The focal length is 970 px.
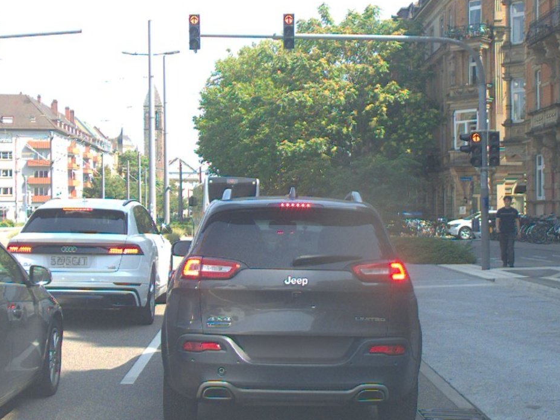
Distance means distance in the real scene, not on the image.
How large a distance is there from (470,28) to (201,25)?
42228 mm

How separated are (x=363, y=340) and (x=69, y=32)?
18271mm

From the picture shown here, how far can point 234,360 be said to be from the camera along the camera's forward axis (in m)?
6.25

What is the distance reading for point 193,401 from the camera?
22.2 ft

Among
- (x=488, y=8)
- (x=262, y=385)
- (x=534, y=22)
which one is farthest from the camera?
(x=488, y=8)

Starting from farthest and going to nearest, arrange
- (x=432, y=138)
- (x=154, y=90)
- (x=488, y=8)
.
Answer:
(x=432, y=138), (x=488, y=8), (x=154, y=90)

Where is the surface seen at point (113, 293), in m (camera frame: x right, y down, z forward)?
(-2.14, 1.03, 12.44)

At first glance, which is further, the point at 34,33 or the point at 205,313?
the point at 34,33

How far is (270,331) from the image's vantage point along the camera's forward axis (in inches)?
248

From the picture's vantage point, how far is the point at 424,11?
7288 cm

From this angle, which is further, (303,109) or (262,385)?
(303,109)

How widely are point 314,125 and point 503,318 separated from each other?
2044 inches

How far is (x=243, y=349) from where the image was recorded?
20.7ft

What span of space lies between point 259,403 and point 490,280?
45.2 ft

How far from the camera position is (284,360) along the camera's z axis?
20.7 feet

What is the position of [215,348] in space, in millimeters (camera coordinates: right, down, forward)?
(-423, 863, 6323)

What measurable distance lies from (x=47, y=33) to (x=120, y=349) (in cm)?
1386

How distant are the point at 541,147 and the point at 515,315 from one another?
30.3 metres

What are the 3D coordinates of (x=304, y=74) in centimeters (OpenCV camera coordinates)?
(161, -848, 6388)

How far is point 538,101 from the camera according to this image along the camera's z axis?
45715 millimetres

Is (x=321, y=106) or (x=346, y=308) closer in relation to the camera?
(x=346, y=308)

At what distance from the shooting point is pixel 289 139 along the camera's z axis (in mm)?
75940

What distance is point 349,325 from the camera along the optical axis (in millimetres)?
6324
